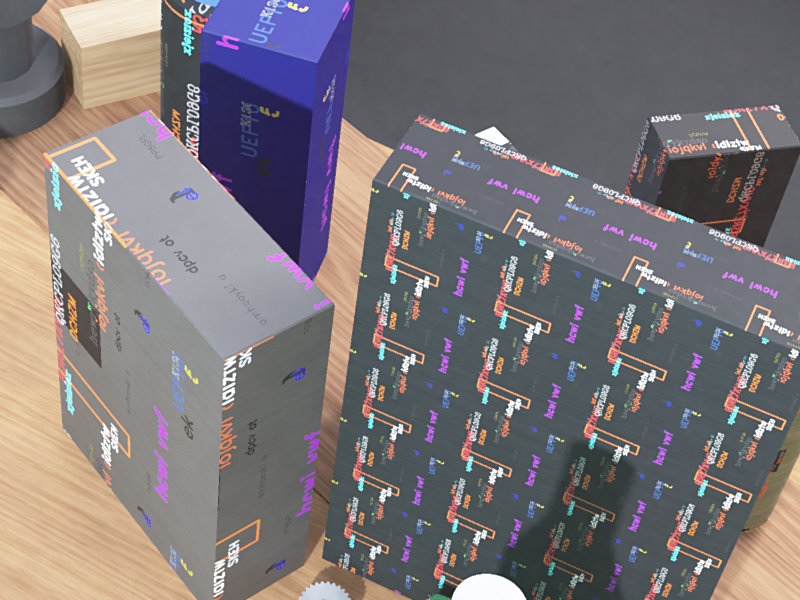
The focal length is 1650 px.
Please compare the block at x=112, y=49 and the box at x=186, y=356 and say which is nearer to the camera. the box
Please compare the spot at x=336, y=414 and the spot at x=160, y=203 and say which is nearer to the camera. the spot at x=160, y=203
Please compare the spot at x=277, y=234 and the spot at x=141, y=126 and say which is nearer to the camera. the spot at x=141, y=126
